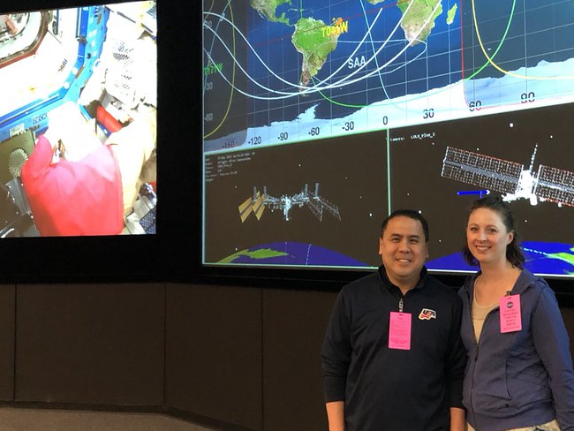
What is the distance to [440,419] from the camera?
1.91 meters

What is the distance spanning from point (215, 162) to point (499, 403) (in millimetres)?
3266

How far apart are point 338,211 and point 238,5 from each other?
147 cm

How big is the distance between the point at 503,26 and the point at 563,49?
306mm

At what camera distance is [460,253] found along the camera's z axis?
3.36 meters

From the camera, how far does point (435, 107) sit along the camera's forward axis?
344cm

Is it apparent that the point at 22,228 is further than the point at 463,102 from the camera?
Yes

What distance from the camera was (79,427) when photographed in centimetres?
502

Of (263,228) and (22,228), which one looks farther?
(22,228)

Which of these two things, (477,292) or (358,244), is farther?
(358,244)

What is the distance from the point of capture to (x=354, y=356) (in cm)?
200

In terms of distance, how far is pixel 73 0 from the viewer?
5645 mm

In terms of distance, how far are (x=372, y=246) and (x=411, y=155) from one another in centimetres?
50

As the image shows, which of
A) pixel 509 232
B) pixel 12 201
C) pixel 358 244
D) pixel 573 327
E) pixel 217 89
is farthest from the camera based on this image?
pixel 12 201

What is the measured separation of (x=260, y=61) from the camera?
14.8 ft

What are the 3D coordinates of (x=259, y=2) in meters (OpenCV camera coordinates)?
(-0.15, -1.18, 4.50)

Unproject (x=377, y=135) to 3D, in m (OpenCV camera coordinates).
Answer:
(0.42, -0.37, 3.75)

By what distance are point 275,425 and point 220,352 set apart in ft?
2.05

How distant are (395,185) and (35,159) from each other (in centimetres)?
295

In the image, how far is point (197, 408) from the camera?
16.5ft

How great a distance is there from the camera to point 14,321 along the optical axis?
5712 millimetres

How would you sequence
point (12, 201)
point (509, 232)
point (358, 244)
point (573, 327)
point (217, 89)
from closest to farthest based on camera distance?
point (509, 232) < point (573, 327) < point (358, 244) < point (217, 89) < point (12, 201)

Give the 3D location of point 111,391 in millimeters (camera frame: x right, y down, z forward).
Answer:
(-1106, 1116, 5462)
